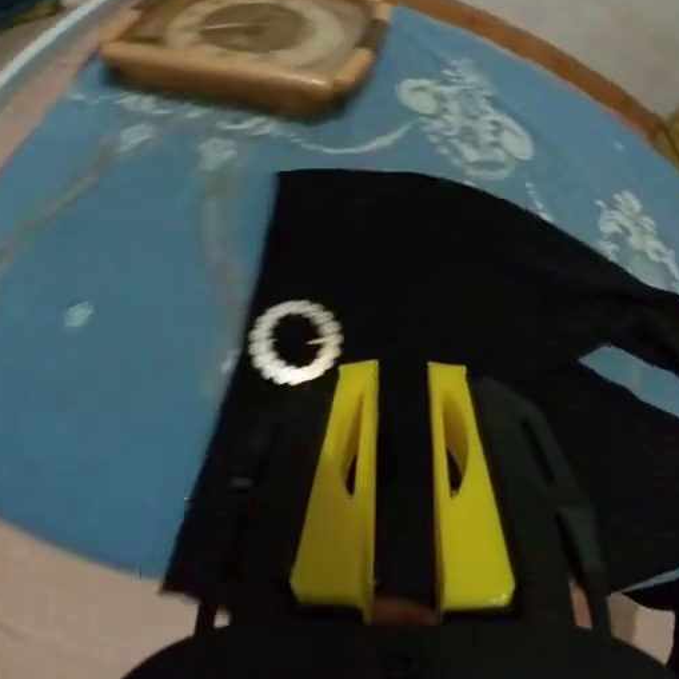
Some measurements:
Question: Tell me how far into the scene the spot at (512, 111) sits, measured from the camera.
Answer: Close to 584 mm.

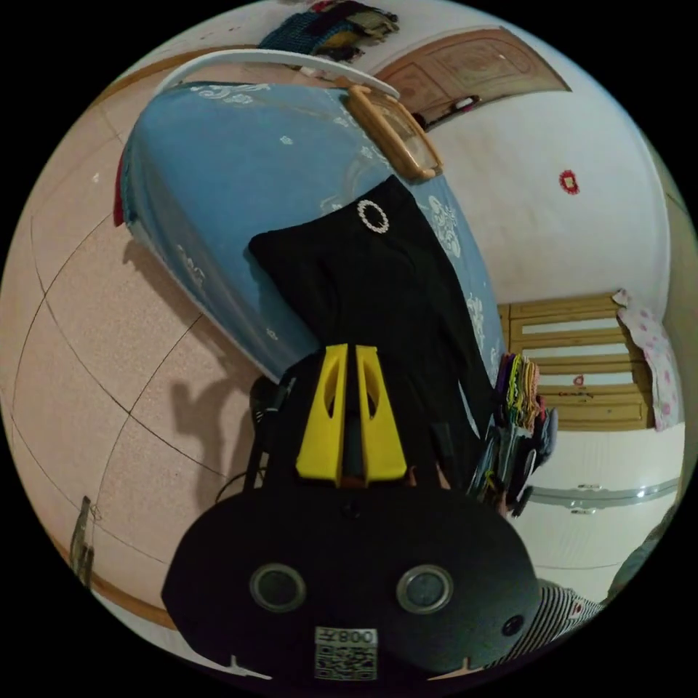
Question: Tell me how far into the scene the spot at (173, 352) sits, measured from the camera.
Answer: Close to 536 mm.

